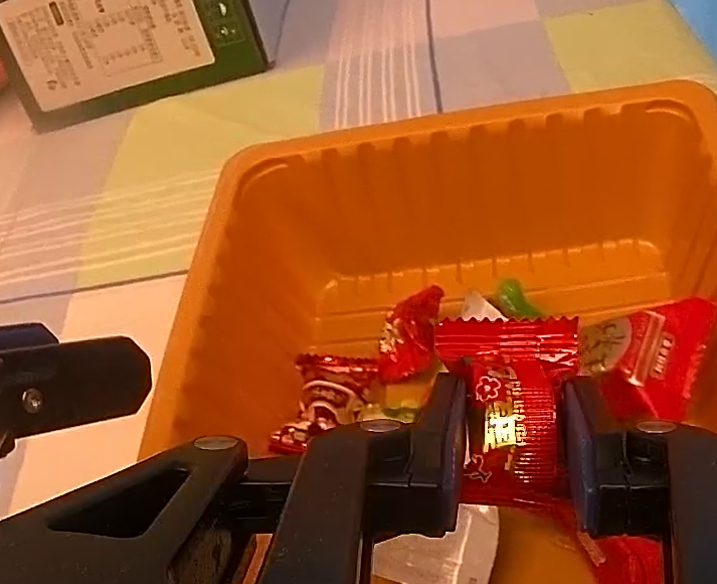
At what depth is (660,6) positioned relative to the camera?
1.470 feet

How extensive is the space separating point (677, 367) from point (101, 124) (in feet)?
1.477

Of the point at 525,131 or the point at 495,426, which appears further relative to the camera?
the point at 525,131

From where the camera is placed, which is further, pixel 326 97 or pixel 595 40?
pixel 326 97

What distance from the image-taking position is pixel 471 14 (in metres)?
0.498

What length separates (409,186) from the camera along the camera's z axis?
327 millimetres

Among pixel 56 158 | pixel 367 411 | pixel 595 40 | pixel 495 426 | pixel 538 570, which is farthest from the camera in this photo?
pixel 56 158

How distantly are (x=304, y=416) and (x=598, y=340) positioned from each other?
0.390 feet

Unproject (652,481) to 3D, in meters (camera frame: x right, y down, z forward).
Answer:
(0.036, 0.025, 0.088)

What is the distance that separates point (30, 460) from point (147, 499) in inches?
11.68

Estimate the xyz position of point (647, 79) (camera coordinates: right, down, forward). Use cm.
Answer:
(16.4, -12.2, 39.9)

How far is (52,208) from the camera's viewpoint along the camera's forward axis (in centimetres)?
47.8

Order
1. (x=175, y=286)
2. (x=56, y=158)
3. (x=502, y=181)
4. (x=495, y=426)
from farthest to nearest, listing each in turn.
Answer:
(x=56, y=158)
(x=175, y=286)
(x=502, y=181)
(x=495, y=426)

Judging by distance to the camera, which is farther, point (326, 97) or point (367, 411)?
point (326, 97)

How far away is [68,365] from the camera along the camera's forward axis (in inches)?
5.66

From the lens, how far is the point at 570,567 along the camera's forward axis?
0.241 m

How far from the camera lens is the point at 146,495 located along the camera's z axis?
0.089 metres

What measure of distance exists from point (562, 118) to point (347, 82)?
0.208 m

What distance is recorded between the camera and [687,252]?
28.3 cm

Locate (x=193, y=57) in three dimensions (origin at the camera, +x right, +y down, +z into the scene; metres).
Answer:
(-0.121, -0.160, 0.506)

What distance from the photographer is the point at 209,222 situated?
0.317 metres

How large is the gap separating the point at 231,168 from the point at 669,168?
192 millimetres

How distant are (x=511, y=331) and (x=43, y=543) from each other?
0.104 meters
